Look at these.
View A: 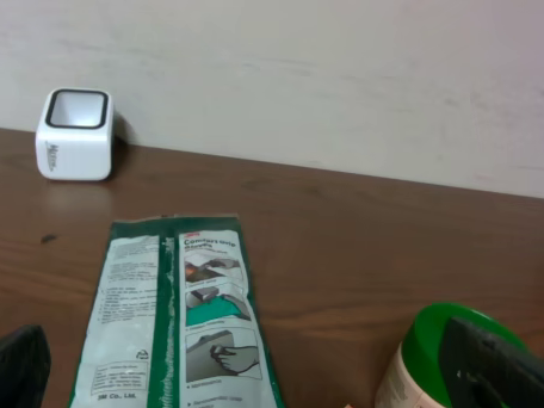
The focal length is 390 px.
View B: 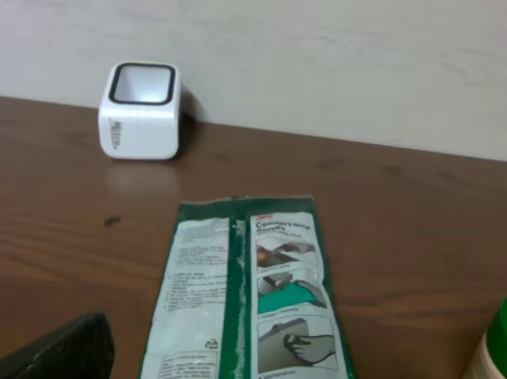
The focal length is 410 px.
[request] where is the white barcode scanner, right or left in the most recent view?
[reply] Left.
